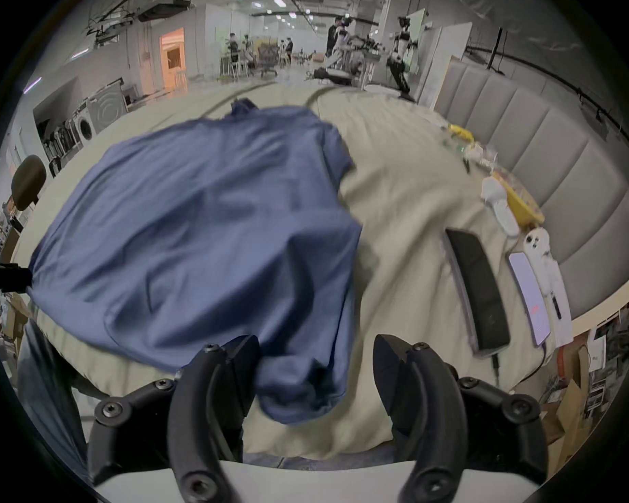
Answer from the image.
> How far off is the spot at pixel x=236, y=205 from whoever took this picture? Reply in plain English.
The distance between the lens and the spot at pixel x=236, y=205 is 19.0 cm.
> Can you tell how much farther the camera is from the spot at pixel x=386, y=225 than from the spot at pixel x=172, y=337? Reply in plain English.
The extra depth of the spot at pixel x=386, y=225 over the spot at pixel x=172, y=337 is 9.1 cm.
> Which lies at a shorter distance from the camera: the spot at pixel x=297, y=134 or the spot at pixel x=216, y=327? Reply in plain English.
Of the spot at pixel x=297, y=134 and the spot at pixel x=216, y=327, the lower depth value goes to the spot at pixel x=216, y=327.
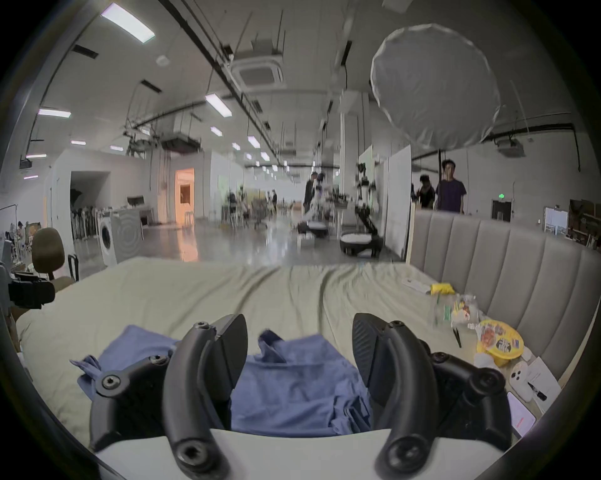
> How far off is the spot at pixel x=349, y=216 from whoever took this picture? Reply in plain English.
The distance between the lens and the spot at pixel x=349, y=216 is 487.0 cm.
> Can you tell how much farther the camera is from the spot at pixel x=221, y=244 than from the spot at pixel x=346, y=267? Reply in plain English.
The extra depth of the spot at pixel x=221, y=244 over the spot at pixel x=346, y=267 is 268.5 cm.
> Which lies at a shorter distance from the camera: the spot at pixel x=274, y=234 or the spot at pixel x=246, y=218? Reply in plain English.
Of the spot at pixel x=274, y=234 and the spot at pixel x=246, y=218, the lower depth value goes to the spot at pixel x=274, y=234.
